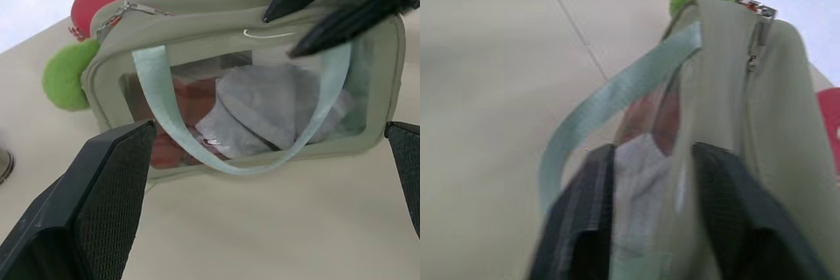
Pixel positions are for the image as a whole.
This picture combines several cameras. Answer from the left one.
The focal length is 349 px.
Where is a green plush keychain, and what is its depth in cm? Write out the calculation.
Pixel: (67, 74)
Opposite edges: (63, 108), (73, 43)
Size in pixels = sqrt((73 - 63)^2 + (108 - 43)^2) = 66 px
Actual size: about 4.8 cm
Depth = focal length * actual size / size in pixels = 349 * 4.8 / 66 = 25.4 cm
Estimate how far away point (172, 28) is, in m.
0.242
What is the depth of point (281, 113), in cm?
31.0
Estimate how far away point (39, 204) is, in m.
0.063
